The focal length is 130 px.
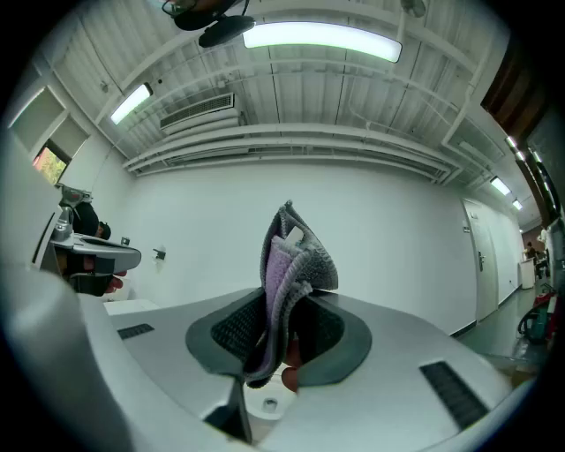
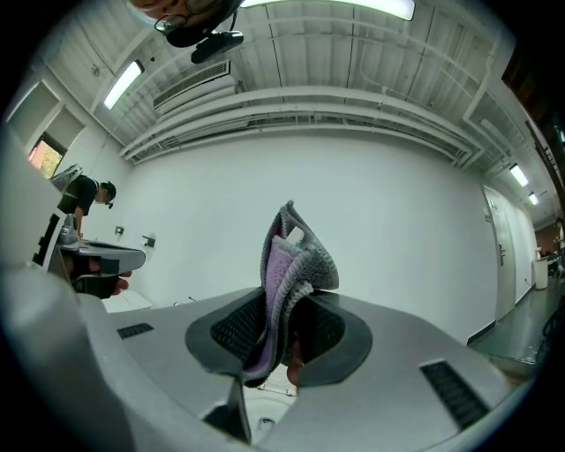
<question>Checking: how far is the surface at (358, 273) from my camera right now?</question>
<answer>about 0.82 m</answer>
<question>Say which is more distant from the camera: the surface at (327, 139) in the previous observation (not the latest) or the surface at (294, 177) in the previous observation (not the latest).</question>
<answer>the surface at (294, 177) in the previous observation (not the latest)</answer>
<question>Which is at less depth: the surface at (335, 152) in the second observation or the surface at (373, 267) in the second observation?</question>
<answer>the surface at (373, 267) in the second observation</answer>
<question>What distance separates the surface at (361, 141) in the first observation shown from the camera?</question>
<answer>about 1.28 m</answer>
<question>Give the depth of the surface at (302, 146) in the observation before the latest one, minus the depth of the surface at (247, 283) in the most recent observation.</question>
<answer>0.64 m</answer>
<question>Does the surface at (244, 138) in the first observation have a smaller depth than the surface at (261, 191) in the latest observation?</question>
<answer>no</answer>
